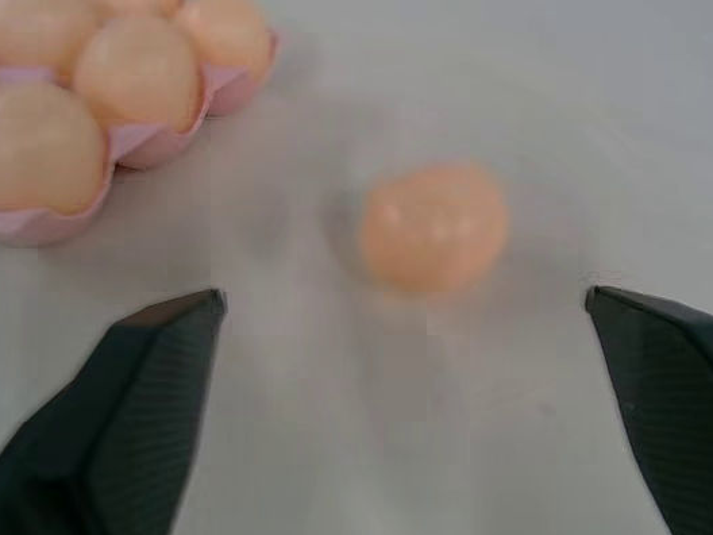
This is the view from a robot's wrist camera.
nearer item, the spot at (215, 297) vs the spot at (196, 115)	The spot at (215, 297).
estimated depth of the spot at (133, 107)	0.183m.
distance from camera to the spot at (671, 323)	0.074m.
